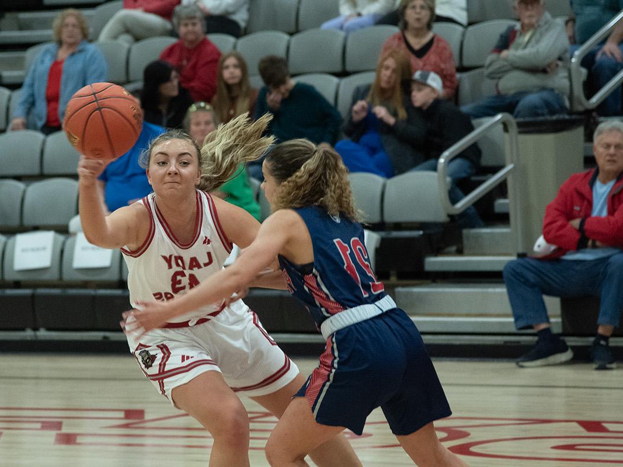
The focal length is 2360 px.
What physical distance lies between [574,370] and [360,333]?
6325mm

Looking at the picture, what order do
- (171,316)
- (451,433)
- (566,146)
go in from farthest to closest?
(566,146) → (451,433) → (171,316)

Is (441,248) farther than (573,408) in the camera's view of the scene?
Yes

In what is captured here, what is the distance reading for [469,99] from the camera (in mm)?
16119

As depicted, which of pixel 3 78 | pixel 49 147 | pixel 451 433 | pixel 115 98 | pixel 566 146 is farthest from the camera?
pixel 3 78

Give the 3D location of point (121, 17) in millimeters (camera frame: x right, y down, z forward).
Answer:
(-1505, -1711, 18707)

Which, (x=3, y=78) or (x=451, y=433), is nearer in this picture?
(x=451, y=433)

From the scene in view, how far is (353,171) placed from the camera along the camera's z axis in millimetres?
14977

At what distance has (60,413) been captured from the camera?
10261 millimetres

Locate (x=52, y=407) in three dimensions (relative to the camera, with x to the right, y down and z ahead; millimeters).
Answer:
(-1165, 782, 10619)

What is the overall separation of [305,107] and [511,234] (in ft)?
6.39

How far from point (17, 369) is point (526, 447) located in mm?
5674

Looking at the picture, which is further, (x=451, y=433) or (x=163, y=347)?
(x=451, y=433)

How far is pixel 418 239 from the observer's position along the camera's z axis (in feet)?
45.4

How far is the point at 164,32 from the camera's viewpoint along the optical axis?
1884 cm

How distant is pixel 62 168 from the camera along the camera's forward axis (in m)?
16.7

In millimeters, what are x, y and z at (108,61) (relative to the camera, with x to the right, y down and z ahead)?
(-1571, -1330, 18237)

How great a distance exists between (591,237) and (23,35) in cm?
998

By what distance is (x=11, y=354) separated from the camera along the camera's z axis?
15.0 meters

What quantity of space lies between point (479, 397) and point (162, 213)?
4048 mm

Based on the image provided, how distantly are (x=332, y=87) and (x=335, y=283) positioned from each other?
33.9 feet

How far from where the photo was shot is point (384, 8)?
57.7 feet

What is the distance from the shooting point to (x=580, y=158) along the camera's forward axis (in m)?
14.0
